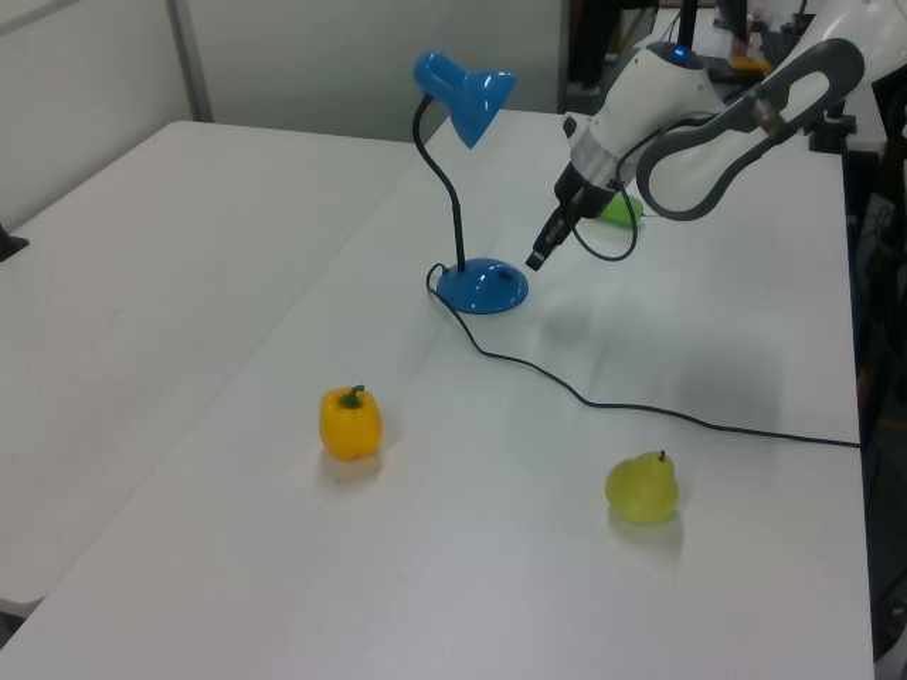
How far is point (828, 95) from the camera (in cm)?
87.5
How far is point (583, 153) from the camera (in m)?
1.083
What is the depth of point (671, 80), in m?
0.988
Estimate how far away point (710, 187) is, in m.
0.948
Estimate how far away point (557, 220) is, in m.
1.145
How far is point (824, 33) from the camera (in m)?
0.868
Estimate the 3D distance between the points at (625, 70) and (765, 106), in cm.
19.3
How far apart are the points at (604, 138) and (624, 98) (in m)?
0.055
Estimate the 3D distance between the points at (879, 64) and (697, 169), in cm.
19.9
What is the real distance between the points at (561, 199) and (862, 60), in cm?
39.0
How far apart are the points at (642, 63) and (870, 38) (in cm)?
24.2
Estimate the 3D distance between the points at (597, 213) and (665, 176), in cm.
18.8
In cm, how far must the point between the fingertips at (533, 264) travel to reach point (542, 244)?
8.5
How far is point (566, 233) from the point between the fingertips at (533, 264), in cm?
8.8
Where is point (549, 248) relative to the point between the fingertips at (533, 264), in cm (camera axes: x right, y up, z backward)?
1.3, 1.3, 8.7
